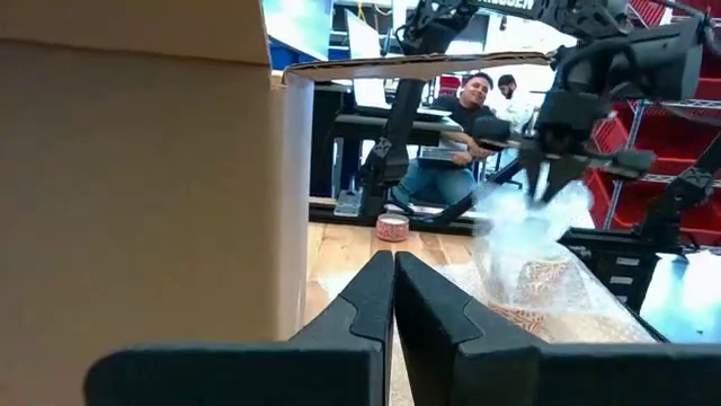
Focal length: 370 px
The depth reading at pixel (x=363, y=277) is 8.6 cm.
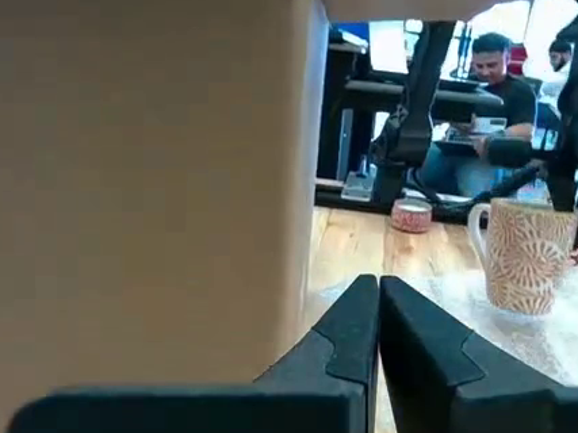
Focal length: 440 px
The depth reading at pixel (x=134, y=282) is 18.0 cm.
